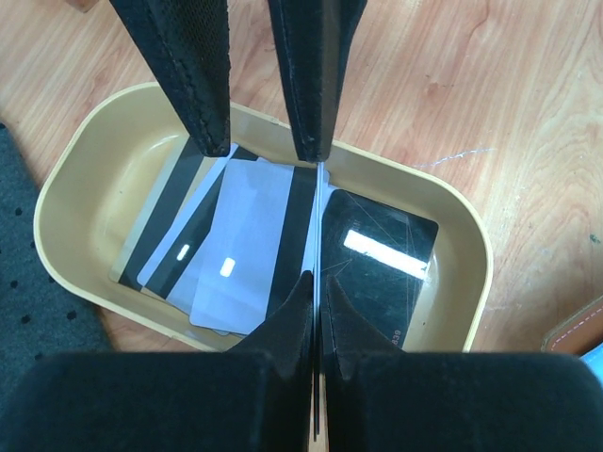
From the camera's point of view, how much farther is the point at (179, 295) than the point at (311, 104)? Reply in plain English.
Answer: Looks like 12.0 centimetres.
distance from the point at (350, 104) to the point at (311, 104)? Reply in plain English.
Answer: Just about 16.0 centimetres.
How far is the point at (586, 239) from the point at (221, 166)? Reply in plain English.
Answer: Around 19.2 centimetres.
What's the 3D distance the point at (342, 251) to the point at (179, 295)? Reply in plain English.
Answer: Close to 8.1 centimetres.
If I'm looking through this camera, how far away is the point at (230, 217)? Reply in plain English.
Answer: It's 20.5 centimetres away.
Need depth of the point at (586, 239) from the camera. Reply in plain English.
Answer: It's about 19.9 centimetres away.
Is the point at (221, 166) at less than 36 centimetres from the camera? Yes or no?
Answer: yes
